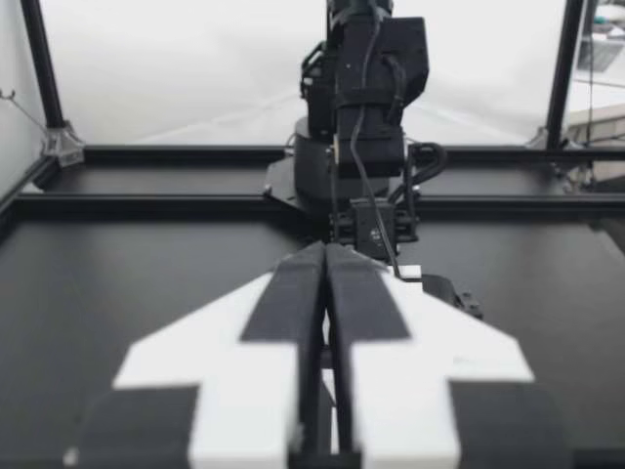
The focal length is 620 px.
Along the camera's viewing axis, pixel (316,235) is 72 cm out.
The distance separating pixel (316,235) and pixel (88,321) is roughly 27 cm.
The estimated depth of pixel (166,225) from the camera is 75 cm.
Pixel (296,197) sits 75 cm from the camera.
